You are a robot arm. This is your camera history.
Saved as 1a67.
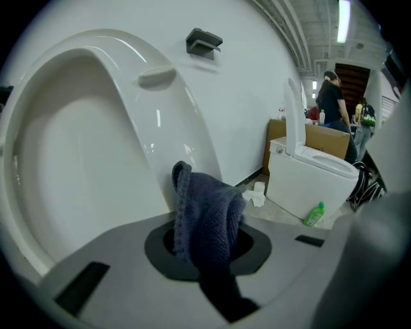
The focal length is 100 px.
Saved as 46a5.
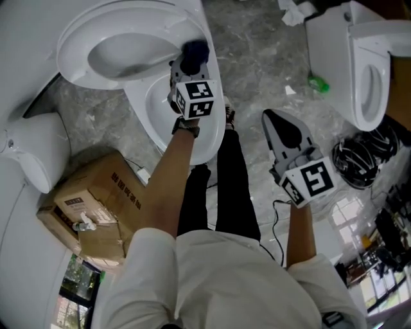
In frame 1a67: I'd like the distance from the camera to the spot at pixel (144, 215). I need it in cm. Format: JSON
{"value_cm": 41.5}
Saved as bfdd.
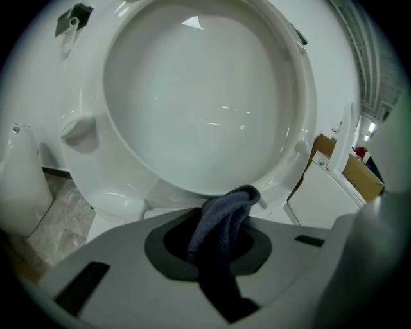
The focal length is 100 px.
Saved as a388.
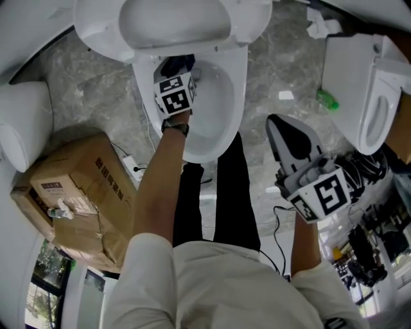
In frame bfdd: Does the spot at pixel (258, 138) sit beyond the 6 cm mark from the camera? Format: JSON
{"value": true}
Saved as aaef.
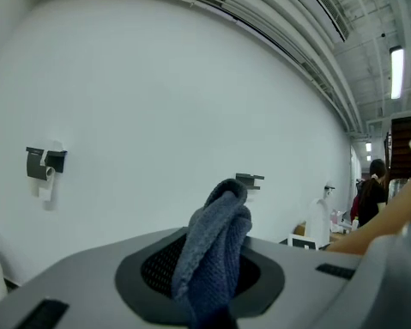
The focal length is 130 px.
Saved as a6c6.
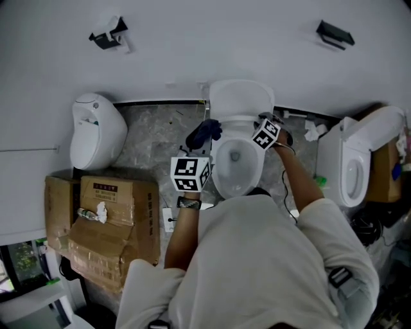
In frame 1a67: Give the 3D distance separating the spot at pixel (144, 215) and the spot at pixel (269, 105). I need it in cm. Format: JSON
{"value_cm": 140.2}
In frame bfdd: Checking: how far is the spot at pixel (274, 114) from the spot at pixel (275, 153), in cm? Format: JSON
{"value_cm": 6.9}
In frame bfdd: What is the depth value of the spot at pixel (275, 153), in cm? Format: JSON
{"value_cm": 15.3}
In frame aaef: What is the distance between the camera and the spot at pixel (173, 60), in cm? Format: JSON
{"value_cm": 65.7}
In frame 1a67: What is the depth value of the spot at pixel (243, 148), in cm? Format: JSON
{"value_cm": 74.7}
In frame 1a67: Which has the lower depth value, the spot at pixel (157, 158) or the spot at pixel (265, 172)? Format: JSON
{"value": "spot at pixel (157, 158)"}
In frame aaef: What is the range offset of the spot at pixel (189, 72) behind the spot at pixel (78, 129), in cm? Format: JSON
{"value_cm": 25.5}
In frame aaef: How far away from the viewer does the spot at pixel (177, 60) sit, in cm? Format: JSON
{"value_cm": 66.7}
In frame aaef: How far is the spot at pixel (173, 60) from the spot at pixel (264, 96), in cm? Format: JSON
{"value_cm": 76.4}
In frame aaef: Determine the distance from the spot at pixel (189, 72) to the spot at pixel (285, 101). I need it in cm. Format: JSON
{"value_cm": 98.2}
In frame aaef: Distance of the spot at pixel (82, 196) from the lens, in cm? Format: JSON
{"value_cm": 44.8}
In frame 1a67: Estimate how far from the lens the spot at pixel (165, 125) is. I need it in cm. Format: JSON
{"value_cm": 38.2}
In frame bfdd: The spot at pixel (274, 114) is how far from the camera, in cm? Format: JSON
{"value_cm": 13.0}
